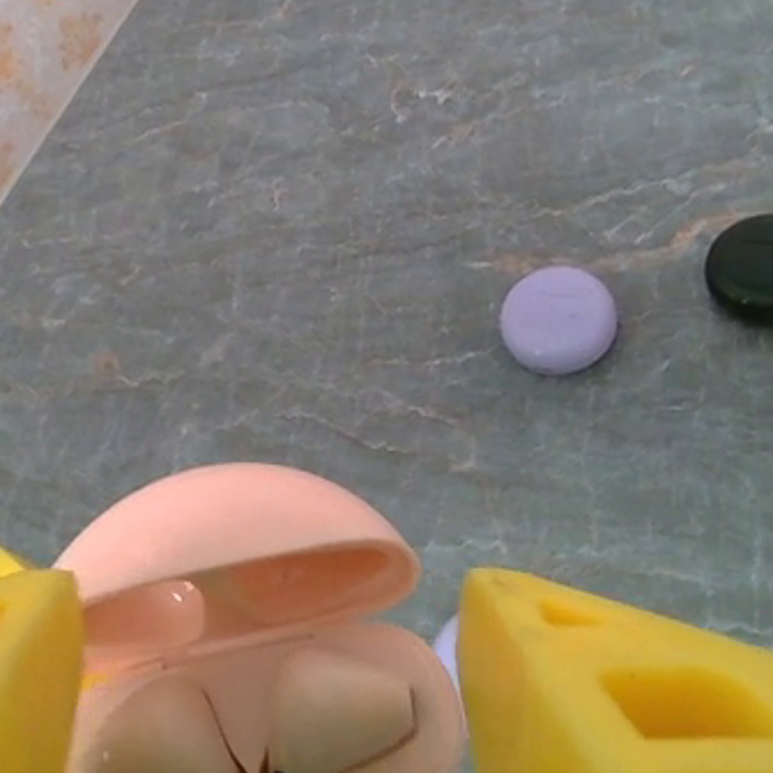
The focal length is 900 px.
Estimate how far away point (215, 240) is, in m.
0.54
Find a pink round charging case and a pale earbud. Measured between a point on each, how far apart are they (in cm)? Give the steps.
Pink round charging case: at (224, 567), depth ~ 10.2 cm
Pale earbud: at (341, 714), depth ~ 10.0 cm
Gap across the image ~ 2.1 cm
Depth gap = 10.2 - 10.0 = 0.2 cm
Straight-line distance = sqrt(gap across the image**2 + depth gap**2) = sqrt(2.1**2 + 0.2**2) = 2.1 cm
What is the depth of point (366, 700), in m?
0.10
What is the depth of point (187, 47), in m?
0.65
